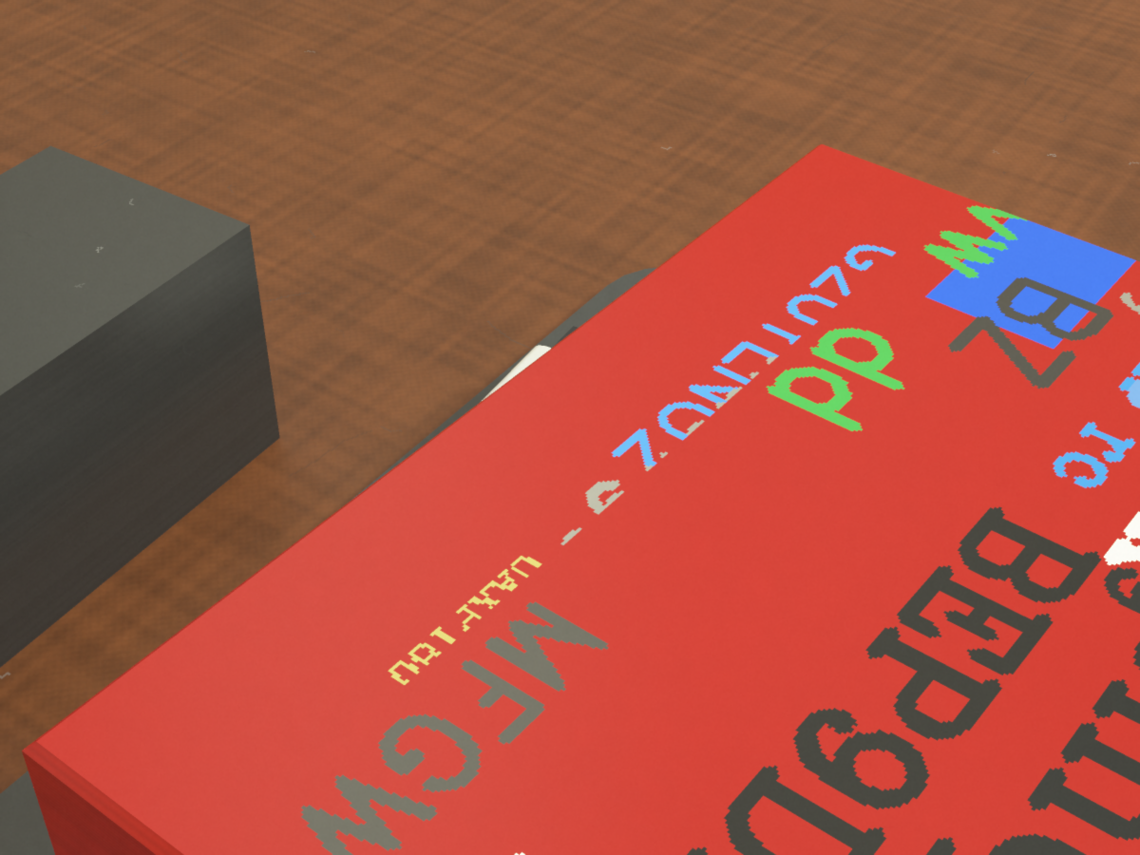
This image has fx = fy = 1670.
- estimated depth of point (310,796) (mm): 109
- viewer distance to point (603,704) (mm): 115
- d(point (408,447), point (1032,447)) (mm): 151
